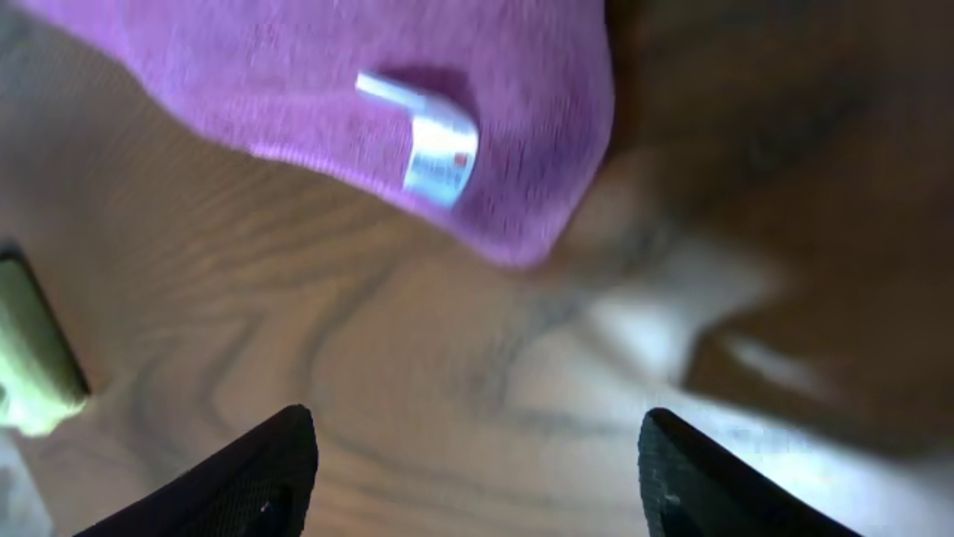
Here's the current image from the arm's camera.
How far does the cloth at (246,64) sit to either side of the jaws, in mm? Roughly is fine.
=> 65 mm left
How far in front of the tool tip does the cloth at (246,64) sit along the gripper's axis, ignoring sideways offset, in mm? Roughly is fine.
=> about 77 mm
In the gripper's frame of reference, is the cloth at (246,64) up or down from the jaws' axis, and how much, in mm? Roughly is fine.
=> 66 mm up
